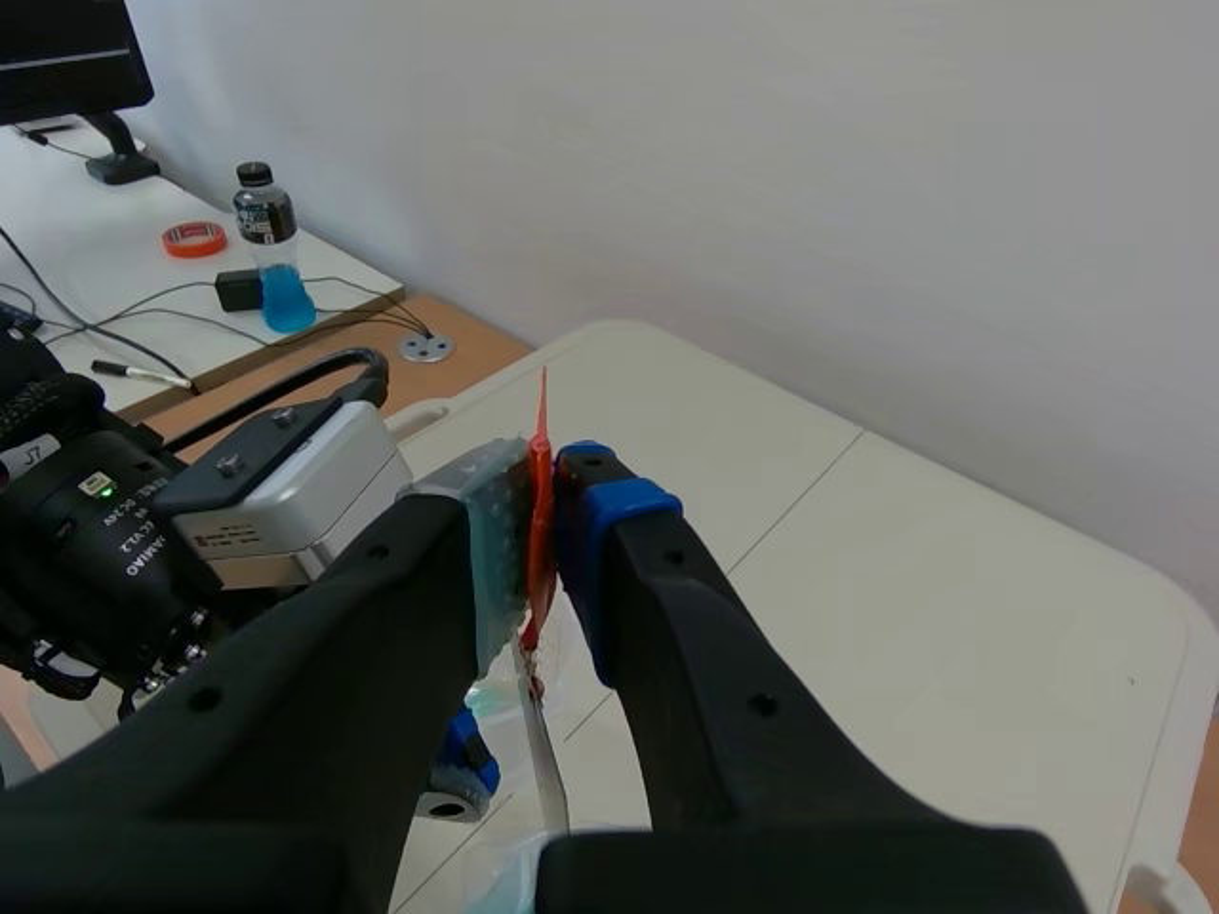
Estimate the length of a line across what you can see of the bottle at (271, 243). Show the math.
Real size ≈ 23.1 cm
Edge pixels: (254, 163), (290, 332)
Size in the image = √((290 − 254)² + (332 − 163)²) = 173 px
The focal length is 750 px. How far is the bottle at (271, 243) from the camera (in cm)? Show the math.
Distance from the camera = focal length × real size ÷ size in the image = 750 × 23.1 ÷ 173 = 100.1 cm
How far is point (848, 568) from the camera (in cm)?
51.1
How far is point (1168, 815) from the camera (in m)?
0.397
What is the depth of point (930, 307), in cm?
66.5
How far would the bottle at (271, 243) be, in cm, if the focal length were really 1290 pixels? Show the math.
Distance from the camera = focal length × real size ÷ size in the image = 1290 × 23.1 ÷ 173 = 172.2 cm
